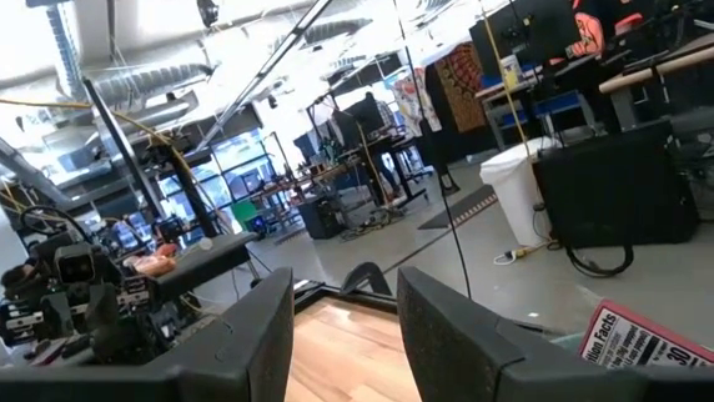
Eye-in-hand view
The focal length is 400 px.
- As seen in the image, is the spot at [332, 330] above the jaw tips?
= no
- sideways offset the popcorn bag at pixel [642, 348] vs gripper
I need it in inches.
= right: 6.3
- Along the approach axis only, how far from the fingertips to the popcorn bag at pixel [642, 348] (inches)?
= 2.9
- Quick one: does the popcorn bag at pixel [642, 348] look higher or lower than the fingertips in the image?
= lower
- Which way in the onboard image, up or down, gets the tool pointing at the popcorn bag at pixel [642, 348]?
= down
